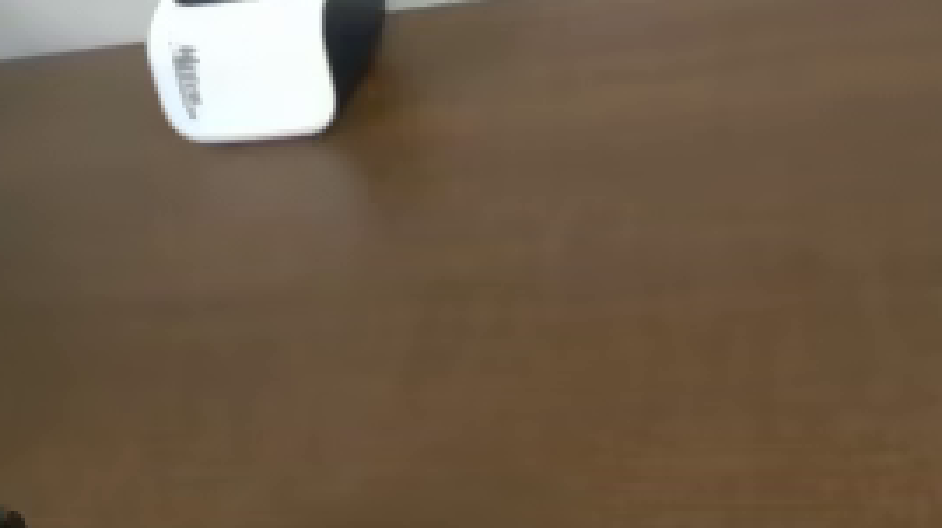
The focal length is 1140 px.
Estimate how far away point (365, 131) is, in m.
0.536
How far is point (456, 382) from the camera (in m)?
0.371
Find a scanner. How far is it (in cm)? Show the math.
Location: (257, 15)
Edges: (155, 8), (383, 8)
Span in the image = 383 − 155 = 228 px
True span ≈ 11.2 cm
Distance from the camera = focal length × true span / span in the image = 1140 × 11.2 / 228 = 56.0 cm
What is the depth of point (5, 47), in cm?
70.5
